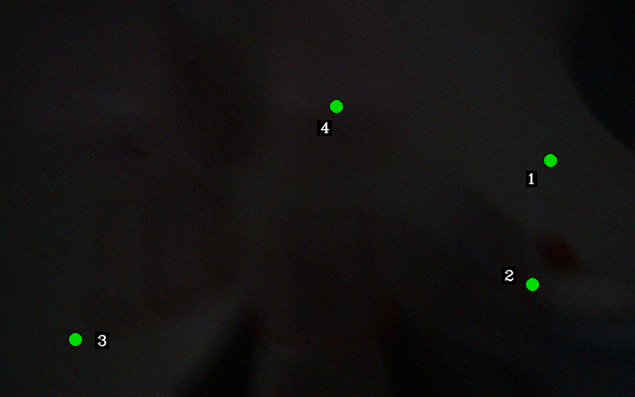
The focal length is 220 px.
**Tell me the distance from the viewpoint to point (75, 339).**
126 mm

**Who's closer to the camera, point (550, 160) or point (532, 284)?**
point (532, 284)

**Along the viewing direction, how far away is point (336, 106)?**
89 mm

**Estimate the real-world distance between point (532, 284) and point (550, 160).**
139 mm

